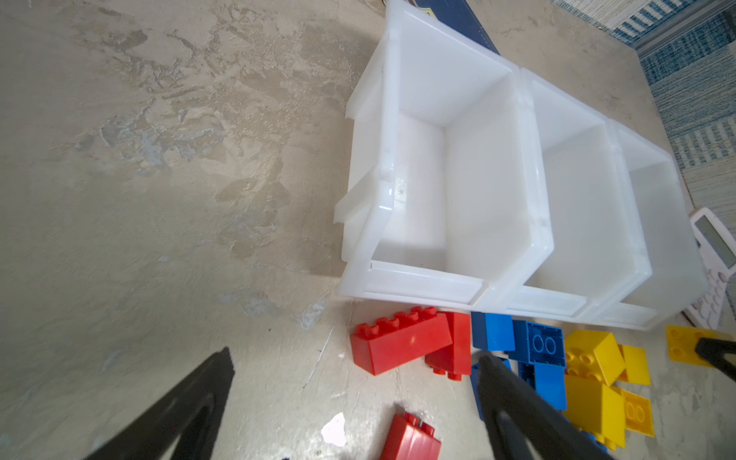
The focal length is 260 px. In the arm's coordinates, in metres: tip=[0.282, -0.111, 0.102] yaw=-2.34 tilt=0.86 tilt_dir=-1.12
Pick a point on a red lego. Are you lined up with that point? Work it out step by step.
Red lego: pixel (389, 344)
Where the gripper would land if lowered vertically: (304, 347)
Error right in the picture ≈ 0.047 m
Error up in the picture ≈ 0.002 m
Picture right, in the arm's axes = (cos(yaw), sin(yaw)) = (cos(-2.34), sin(-2.34)) = (-0.696, -0.718)
Picture up, in the arm's axes = (-sin(yaw), cos(yaw)) = (0.718, -0.696)
Move = error right × picture right + error up × picture up = 0.047 × (-0.696, -0.718) + 0.002 × (0.718, -0.696) = (-0.031, -0.035) m
Target = tip + move = (0.282, -0.111) + (-0.031, -0.035) = (0.251, -0.146) m
Length of the move = √((-0.031)² + (-0.035)²) = 0.047 m
Lined up (within 0.02 m)? 0.047 ≥ 0.02, so no
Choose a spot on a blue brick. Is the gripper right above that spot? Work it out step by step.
Blue brick: pixel (492, 326)
Where the gripper would land if lowered vertically: (304, 347)
Error right in the picture ≈ 0.156 m
Error up in the picture ≈ 0.009 m
Picture right, in the arm's axes = (cos(yaw), sin(yaw)) = (cos(-2.34), sin(-2.34)) = (-0.696, -0.718)
Picture up, in the arm's axes = (-sin(yaw), cos(yaw)) = (0.718, -0.696)
Move = error right × picture right + error up × picture up = 0.156 × (-0.696, -0.718) + 0.009 × (0.718, -0.696) = (-0.102, -0.118) m
Target = tip + move = (0.282, -0.111) + (-0.102, -0.118) = (0.180, -0.229) m
Length of the move = √((-0.102)² + (-0.118)²) = 0.156 m
Lined up (within 0.02 m)? 0.156 ≥ 0.02, so no
